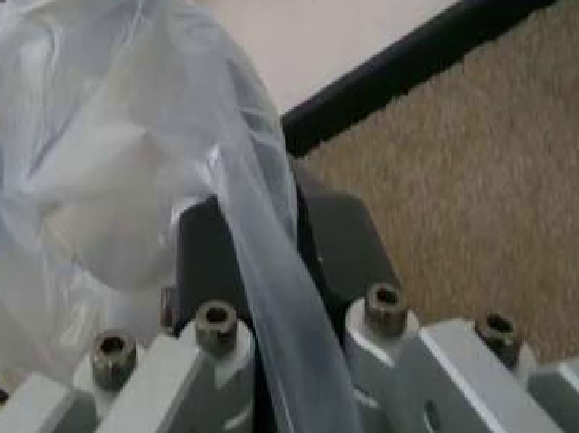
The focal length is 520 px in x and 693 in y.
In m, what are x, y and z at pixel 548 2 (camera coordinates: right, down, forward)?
(0.227, -0.144, 0.492)

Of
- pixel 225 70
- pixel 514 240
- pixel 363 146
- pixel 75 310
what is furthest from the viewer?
pixel 363 146

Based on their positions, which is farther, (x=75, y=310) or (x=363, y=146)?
(x=363, y=146)

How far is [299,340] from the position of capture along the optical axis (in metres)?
0.096

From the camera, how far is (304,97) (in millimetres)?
509

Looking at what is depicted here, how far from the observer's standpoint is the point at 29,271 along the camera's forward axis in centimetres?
14.8

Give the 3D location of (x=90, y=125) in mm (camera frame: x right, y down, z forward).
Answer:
(-56, -19, 137)

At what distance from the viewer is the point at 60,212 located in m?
0.143

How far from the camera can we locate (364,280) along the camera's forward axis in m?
0.103

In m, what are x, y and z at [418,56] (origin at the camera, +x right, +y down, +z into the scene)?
(0.118, -0.113, 0.501)

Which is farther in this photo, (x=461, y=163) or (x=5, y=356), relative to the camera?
(x=461, y=163)

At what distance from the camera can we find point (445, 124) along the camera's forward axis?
502mm

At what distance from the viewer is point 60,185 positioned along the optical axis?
14.0cm

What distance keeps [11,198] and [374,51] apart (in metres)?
0.396

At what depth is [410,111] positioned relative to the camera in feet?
1.706

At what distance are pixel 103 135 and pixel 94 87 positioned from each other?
12mm

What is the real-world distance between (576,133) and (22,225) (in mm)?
440

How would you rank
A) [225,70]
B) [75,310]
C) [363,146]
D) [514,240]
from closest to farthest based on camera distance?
1. [225,70]
2. [75,310]
3. [514,240]
4. [363,146]

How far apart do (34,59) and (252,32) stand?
1.046 feet

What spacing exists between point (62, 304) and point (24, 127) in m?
0.042

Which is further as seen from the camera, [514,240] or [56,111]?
[514,240]

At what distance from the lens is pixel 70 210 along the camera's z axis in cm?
14.2

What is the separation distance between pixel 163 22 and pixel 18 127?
0.053 m
